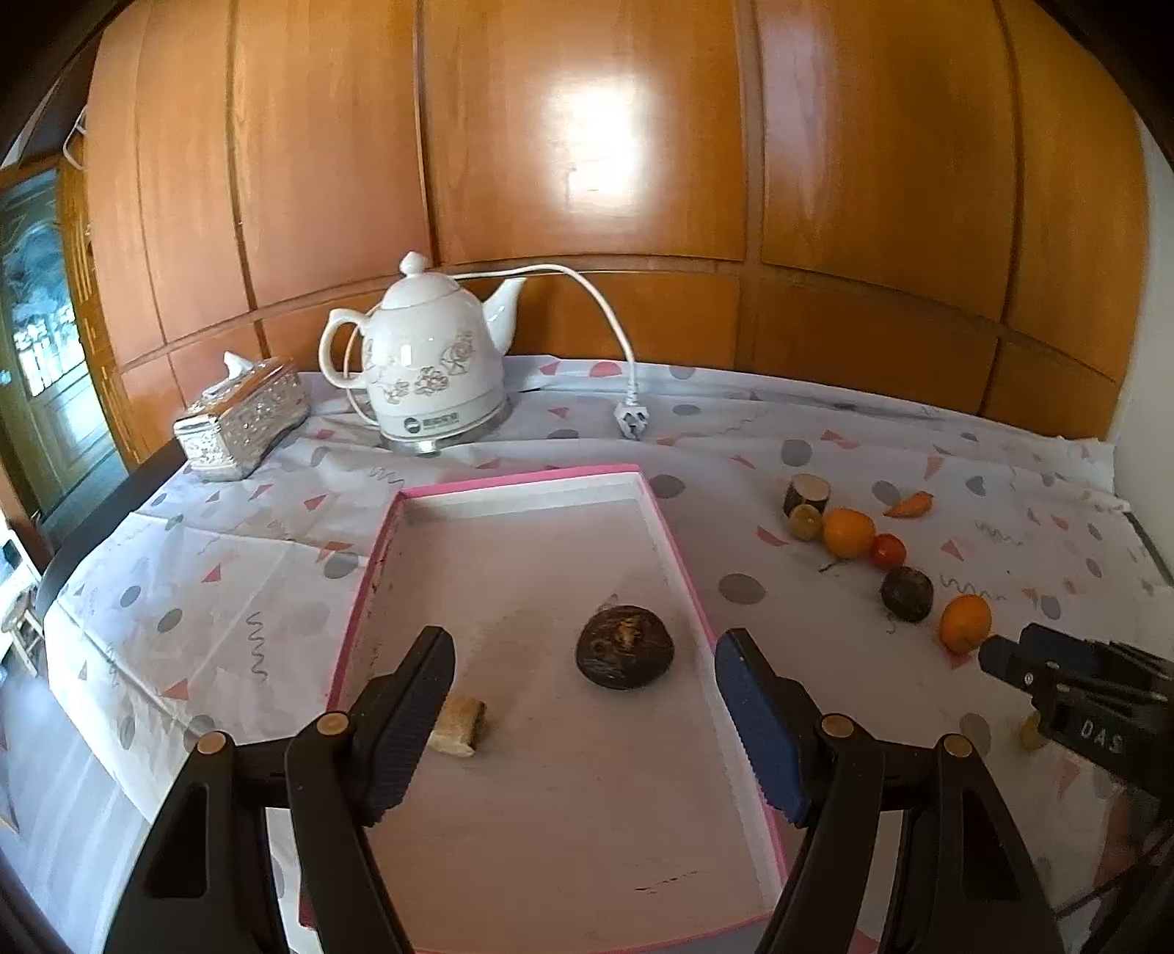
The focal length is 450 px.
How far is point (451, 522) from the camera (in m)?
0.333
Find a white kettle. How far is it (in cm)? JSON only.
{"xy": [434, 346], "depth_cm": 38.3}
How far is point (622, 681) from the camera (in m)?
0.208
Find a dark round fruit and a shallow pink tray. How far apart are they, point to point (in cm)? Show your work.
Dark round fruit: at (625, 643), depth: about 21.1 cm
Shallow pink tray: at (605, 820), depth: about 16.2 cm
Offset in the image plane: about 7.0 cm
Depth offset = 21.1 - 16.2 = 4.9 cm
Total distance = sqrt(offset in the image plane^2 + depth offset^2) = sqrt(7.0^2 + 4.9^2) = 8.5 cm
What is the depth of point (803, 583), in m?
0.272
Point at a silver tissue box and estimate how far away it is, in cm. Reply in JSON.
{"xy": [242, 415], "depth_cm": 41.9}
